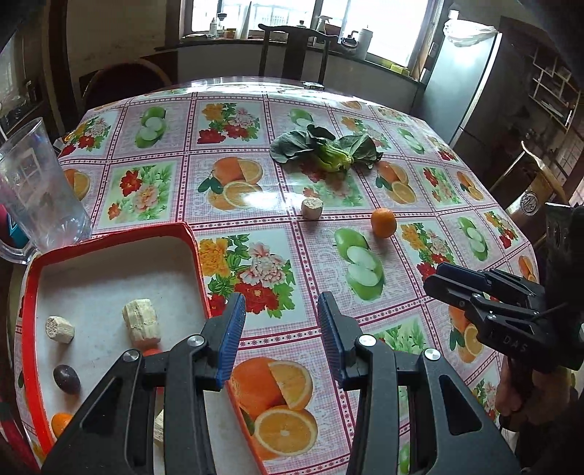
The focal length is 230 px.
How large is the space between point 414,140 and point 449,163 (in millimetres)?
102

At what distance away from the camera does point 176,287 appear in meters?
0.180

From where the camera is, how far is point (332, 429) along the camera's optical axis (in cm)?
12.8

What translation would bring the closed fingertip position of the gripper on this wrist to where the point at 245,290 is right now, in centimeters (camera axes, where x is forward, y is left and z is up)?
(6.2, 3.0, -1.0)

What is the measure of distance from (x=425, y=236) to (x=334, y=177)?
0.155m

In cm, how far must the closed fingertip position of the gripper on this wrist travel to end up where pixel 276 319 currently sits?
6.0

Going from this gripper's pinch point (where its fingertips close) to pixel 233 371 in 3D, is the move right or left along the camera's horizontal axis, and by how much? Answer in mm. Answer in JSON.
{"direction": "left", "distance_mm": 37}

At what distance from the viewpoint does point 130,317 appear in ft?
0.439

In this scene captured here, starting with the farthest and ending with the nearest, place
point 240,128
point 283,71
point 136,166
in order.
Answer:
point 283,71, point 240,128, point 136,166

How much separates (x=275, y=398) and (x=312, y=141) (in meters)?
0.307

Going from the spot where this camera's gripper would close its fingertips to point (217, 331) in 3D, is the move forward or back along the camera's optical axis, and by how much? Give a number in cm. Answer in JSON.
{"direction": "back", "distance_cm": 4.6}

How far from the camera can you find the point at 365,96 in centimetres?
128.5

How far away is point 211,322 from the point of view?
0.091 metres

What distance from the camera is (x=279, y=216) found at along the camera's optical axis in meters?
0.246

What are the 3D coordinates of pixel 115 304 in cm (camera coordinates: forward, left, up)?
(15.8, 15.0, -5.8)

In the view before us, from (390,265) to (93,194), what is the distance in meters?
0.388

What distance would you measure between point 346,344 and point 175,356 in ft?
0.208

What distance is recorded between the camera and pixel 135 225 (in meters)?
0.213

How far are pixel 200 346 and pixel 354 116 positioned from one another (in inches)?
18.16

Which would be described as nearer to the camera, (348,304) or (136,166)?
(348,304)

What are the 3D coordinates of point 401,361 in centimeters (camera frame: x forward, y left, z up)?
(6.7, -4.5, -4.6)

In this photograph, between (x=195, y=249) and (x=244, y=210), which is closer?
(x=195, y=249)

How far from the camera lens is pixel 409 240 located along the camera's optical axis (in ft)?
0.848

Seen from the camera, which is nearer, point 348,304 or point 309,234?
point 348,304

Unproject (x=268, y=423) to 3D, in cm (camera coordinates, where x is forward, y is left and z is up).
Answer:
(12.9, 1.0, -13.9)

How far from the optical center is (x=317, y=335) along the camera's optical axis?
17.7 centimetres

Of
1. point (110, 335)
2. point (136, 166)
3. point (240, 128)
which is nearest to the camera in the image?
point (110, 335)
